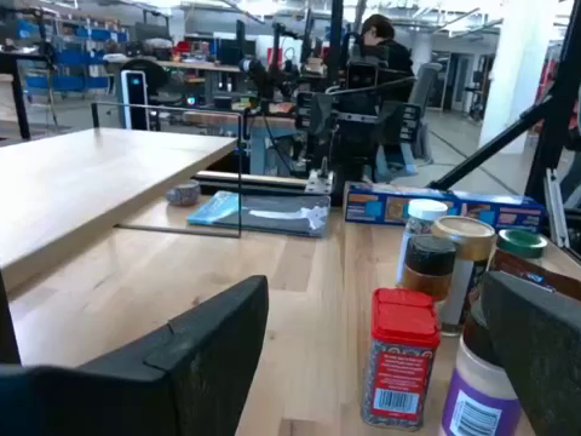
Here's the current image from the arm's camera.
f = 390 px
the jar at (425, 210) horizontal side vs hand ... right
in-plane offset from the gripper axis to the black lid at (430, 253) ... 2.6 inches to the right; 3.3 inches down
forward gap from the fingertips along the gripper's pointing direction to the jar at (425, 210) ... 11.3 inches
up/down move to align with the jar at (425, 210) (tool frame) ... 2.8 inches down
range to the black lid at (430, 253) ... 13.1 inches
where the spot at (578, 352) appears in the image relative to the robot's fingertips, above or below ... below
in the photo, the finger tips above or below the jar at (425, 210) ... below
